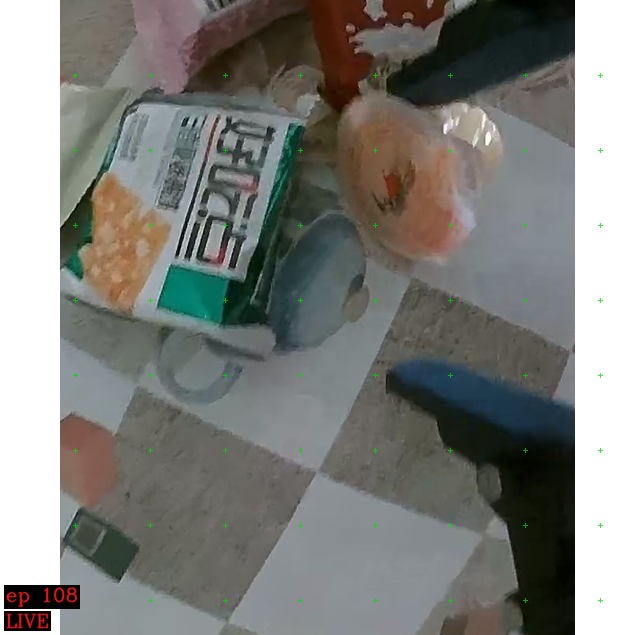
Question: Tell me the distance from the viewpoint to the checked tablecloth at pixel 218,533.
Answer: 142 mm.

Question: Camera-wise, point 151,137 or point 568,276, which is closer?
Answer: Point 151,137.

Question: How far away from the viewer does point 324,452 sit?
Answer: 143 mm.

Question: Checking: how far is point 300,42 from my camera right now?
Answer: 143 mm.

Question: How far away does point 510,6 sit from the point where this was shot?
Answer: 67 mm.

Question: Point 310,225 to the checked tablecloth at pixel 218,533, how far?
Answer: 102 mm.

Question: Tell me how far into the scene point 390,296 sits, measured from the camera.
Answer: 144 mm.

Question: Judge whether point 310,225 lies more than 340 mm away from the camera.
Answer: Nope.

